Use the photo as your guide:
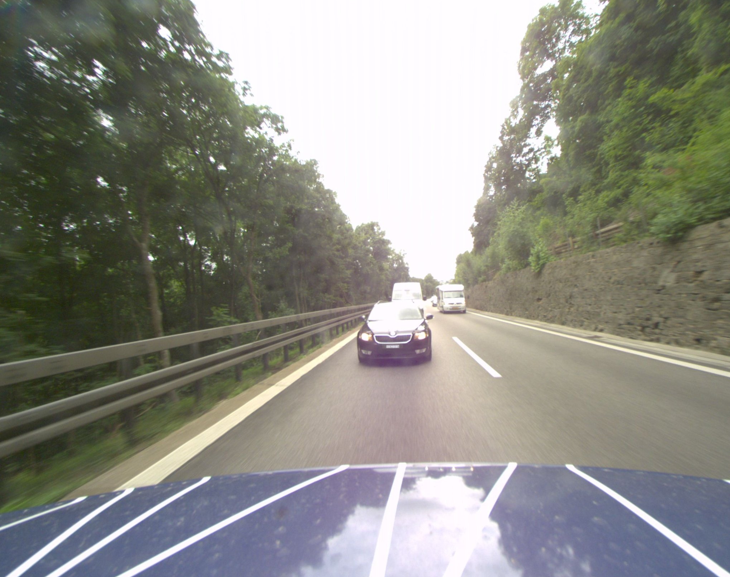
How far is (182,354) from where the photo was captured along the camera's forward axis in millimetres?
5322

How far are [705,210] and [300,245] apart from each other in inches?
860

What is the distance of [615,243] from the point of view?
36.0 feet

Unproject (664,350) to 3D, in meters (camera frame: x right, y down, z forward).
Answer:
(7.72, 1.58, 7.44)

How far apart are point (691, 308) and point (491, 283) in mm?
21415

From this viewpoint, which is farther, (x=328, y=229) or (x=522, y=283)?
(x=328, y=229)

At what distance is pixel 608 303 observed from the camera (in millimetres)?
10234

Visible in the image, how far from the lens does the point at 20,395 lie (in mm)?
3298

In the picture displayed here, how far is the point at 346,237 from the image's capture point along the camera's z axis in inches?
1322

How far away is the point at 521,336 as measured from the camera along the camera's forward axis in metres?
11.7

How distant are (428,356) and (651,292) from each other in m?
6.59

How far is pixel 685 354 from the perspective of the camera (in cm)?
680

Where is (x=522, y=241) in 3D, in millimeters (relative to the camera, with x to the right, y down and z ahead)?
(9864, -2870, 19241)

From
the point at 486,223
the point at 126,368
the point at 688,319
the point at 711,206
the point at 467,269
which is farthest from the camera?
the point at 486,223

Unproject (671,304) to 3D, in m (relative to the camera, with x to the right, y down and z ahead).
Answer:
(8.02, 0.41, 7.59)

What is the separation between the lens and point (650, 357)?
7.11 m

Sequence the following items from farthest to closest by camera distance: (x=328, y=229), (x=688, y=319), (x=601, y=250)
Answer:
(x=328, y=229) → (x=601, y=250) → (x=688, y=319)

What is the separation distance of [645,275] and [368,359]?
857 centimetres

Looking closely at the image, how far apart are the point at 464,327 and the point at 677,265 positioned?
936cm

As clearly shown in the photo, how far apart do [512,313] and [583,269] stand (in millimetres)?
8024

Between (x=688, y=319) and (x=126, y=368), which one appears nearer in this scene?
(x=126, y=368)

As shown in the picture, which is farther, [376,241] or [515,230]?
[376,241]

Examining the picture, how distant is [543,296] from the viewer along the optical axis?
15810 mm
